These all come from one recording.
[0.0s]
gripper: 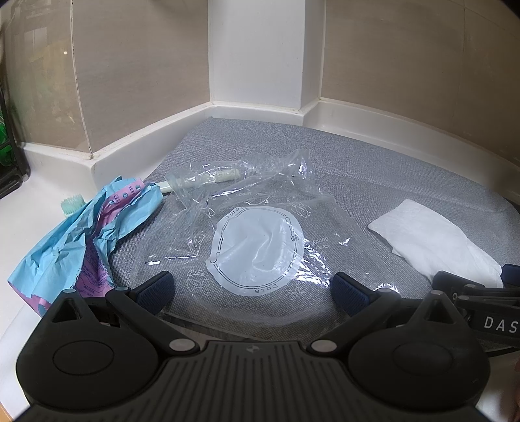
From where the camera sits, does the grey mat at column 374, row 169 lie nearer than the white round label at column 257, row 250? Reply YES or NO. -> NO
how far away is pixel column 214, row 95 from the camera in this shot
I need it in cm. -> 35.3 cm
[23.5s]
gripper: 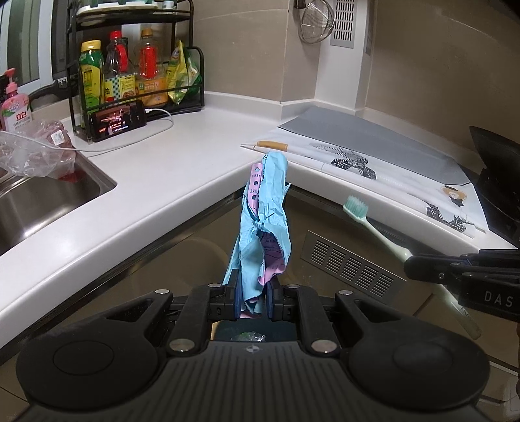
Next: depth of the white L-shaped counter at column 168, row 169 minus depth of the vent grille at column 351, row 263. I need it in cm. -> -7.3 cm
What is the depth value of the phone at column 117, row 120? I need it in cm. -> 52.8 cm
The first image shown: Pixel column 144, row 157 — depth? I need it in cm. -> 25.9 cm
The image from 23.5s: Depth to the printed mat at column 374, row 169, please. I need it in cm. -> 38.8 cm
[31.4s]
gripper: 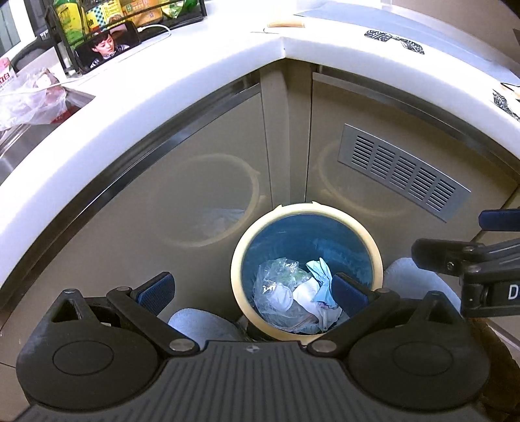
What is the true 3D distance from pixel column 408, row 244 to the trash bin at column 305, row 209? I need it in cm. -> 23.8 cm
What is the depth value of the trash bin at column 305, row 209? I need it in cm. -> 50.9 cm
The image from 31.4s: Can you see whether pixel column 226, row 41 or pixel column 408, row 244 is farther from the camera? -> pixel column 408, row 244
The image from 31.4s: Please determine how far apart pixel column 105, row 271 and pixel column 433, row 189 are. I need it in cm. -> 48.2 cm
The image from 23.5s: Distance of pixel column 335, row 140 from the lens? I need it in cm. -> 53.7 cm
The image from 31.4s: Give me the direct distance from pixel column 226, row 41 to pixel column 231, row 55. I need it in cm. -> 8.4 cm
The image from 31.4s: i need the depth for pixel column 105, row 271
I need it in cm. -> 25.4 cm
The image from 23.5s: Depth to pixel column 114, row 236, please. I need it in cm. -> 24.4 cm
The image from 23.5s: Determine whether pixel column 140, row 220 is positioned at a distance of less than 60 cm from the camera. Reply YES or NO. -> YES
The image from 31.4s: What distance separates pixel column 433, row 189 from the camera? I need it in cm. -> 30.4 cm
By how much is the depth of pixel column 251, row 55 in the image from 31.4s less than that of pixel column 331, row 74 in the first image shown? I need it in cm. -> 13.0 cm
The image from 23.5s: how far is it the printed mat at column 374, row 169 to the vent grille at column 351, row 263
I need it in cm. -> 19.2 cm
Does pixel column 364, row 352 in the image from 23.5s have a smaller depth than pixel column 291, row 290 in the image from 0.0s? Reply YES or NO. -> YES
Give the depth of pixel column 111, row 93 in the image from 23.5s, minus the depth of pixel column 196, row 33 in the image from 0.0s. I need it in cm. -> 23.2 cm
